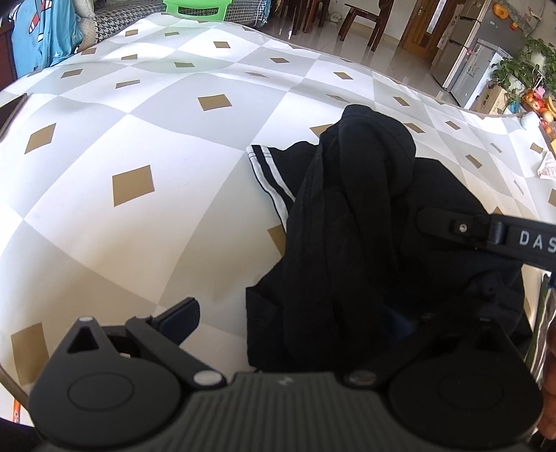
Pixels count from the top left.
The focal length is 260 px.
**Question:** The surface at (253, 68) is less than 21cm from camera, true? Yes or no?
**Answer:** no

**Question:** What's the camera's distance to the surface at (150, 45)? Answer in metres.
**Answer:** approximately 0.51m

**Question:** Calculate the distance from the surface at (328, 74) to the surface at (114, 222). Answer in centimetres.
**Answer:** approximately 59cm

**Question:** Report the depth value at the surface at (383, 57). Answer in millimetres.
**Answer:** approximately 2071mm

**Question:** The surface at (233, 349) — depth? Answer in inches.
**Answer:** approximately 6in

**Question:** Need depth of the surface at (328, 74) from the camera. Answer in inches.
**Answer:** approximately 22in

